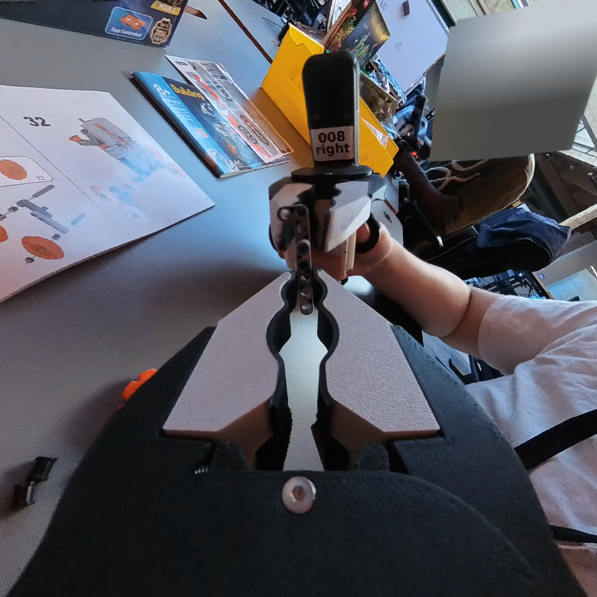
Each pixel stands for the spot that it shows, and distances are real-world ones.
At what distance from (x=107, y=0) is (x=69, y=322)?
302mm

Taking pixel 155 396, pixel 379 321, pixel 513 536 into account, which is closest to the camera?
pixel 513 536

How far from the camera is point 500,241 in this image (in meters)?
1.124

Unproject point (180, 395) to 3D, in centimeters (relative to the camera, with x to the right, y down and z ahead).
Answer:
(-3.0, 2.5, 7.4)

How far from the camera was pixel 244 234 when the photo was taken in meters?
0.281

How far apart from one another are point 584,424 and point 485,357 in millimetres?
202

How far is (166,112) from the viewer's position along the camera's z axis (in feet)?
0.939

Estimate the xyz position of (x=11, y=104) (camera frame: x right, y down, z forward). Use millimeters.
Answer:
(-181, -123, 184)

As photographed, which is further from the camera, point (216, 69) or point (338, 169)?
point (216, 69)

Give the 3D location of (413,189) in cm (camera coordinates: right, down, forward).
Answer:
(42.3, -40.0, 101.2)

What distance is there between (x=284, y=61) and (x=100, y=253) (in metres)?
0.506

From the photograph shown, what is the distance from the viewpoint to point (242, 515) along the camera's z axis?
0.048 metres

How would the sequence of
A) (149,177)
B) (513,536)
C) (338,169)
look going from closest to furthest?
(513,536) < (149,177) < (338,169)

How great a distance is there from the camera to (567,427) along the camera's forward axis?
240 millimetres

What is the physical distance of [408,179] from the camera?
103.2cm

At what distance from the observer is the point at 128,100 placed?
0.263 metres

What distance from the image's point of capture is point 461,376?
2310 millimetres

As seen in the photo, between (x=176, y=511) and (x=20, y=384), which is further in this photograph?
(x=20, y=384)

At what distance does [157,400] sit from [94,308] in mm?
118

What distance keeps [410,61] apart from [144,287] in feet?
13.454

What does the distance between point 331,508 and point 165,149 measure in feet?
1.008

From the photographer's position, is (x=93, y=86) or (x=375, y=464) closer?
(x=375, y=464)

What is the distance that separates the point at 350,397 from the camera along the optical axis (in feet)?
0.234
